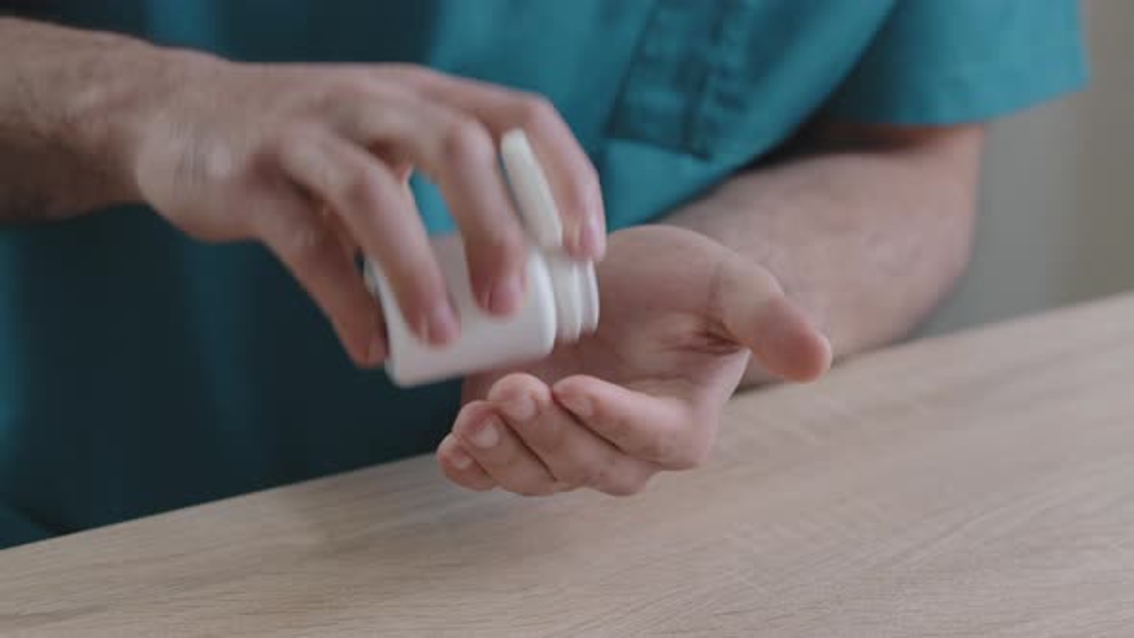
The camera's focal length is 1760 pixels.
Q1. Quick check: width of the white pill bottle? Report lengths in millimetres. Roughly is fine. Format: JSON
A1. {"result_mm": 48}

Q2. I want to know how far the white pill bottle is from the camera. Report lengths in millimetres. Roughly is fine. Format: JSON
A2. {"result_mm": 505}

